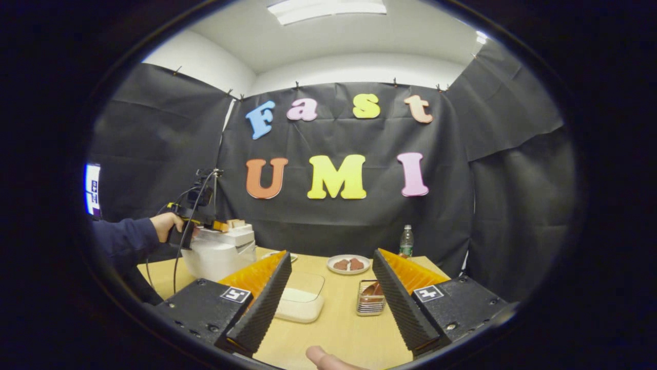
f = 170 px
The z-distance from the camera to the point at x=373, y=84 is 1054 millimetres.
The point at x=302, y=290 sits 466 millimetres from the camera.
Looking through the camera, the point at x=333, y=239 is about 951 millimetres away.
